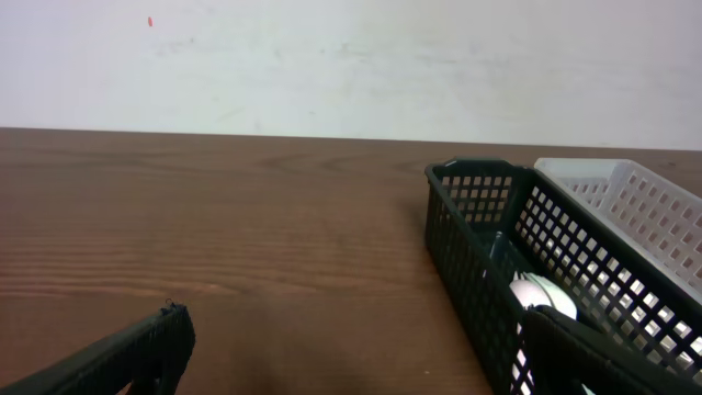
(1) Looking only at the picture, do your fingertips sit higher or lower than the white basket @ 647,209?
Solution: lower
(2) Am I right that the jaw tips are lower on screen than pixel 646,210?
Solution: yes
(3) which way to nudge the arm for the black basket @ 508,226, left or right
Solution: right
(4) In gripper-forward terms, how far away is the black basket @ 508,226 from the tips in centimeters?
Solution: 27.8
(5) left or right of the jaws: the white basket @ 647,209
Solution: right
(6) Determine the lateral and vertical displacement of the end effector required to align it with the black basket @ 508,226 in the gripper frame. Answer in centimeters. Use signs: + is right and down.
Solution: (17.5, 13.4)
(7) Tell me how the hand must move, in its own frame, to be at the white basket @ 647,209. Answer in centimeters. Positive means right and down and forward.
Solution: (31.2, 10.3, 26.1)
